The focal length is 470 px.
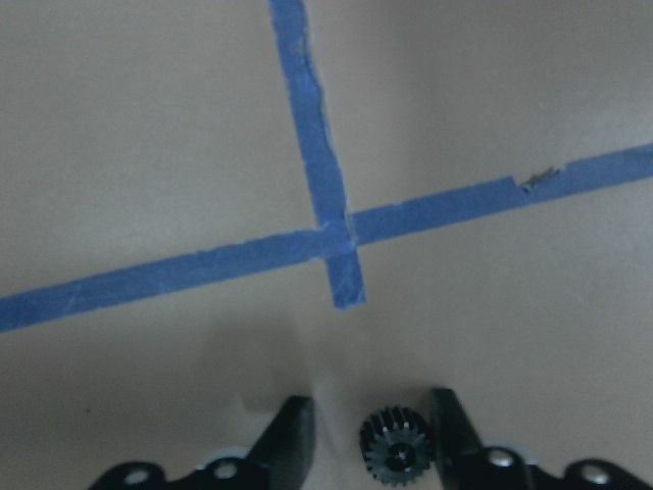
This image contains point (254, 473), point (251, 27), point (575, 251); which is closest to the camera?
point (254, 473)

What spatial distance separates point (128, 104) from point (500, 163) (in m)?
0.11

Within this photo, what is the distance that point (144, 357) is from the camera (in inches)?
5.50

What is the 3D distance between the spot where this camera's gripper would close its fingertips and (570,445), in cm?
7.0

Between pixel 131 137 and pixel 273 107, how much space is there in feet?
0.13

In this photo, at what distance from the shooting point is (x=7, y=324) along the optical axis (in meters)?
0.14

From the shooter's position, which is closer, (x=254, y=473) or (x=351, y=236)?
(x=254, y=473)

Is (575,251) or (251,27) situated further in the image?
(575,251)

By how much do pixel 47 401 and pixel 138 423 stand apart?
1.06 inches

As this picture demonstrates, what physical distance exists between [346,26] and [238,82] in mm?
33

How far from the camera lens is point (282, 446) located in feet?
0.37

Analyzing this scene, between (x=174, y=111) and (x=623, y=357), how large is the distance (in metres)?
0.16

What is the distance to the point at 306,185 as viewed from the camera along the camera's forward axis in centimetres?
13.5

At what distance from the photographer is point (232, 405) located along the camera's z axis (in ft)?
0.48

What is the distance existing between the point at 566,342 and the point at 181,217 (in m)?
0.13

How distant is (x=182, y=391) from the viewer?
143 mm

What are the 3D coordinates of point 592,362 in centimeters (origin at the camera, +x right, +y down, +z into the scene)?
(8.6, 3.8, 15.5)

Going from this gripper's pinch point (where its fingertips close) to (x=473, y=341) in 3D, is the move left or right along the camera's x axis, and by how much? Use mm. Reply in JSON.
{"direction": "right", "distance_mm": 33}

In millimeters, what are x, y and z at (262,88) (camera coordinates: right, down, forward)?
(-18, -43, 129)

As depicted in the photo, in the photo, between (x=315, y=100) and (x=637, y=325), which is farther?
(x=637, y=325)

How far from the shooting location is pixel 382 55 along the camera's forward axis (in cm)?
13.0

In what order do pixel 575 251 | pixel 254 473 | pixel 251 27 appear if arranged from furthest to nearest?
pixel 575 251, pixel 251 27, pixel 254 473

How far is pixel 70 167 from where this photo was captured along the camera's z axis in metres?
0.13

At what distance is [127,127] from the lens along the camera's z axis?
5.03 inches

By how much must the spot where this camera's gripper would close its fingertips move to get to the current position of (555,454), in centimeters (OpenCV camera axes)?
(6.4, 1.3, 0.0)

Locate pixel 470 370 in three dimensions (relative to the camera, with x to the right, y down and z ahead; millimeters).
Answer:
(45, 39, 151)
